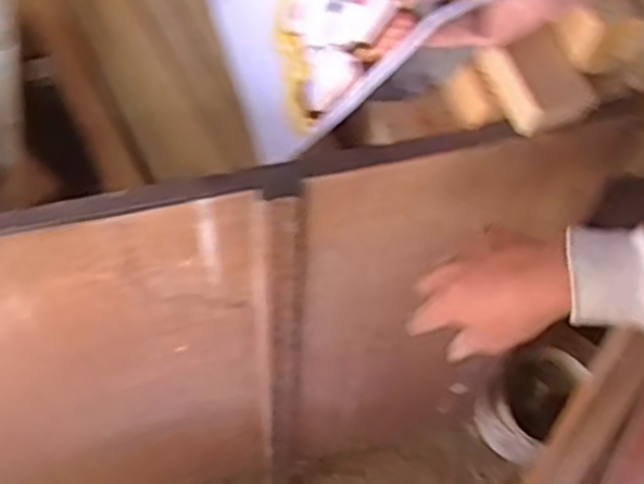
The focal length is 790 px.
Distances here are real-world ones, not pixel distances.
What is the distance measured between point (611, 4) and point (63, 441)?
33.37 inches

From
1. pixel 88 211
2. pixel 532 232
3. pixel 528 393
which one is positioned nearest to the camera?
pixel 88 211

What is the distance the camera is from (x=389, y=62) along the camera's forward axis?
27.10 inches

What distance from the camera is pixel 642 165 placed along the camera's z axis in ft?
3.144

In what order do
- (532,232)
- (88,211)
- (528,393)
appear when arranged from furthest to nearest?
(528,393) → (532,232) → (88,211)

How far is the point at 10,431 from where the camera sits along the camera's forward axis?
96.2cm

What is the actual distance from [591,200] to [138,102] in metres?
0.507

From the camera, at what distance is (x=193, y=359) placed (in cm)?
94.6

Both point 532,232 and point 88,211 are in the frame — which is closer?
point 88,211

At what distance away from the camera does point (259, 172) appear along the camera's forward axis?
2.197ft

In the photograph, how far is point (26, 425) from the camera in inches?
37.85

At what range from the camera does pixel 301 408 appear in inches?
46.03

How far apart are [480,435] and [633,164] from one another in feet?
2.651

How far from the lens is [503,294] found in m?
0.562

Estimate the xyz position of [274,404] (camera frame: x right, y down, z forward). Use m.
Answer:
(-0.068, 0.220, 1.109)

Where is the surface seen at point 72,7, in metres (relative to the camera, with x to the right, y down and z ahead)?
(-0.294, -0.276, 0.901)

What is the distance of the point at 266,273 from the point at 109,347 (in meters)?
0.204

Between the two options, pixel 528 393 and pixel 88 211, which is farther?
pixel 528 393

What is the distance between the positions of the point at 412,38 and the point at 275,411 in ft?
2.101

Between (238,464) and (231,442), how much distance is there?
0.058m

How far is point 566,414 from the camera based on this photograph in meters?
1.500

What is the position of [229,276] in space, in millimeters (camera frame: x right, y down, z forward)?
(-92, 32, 781)
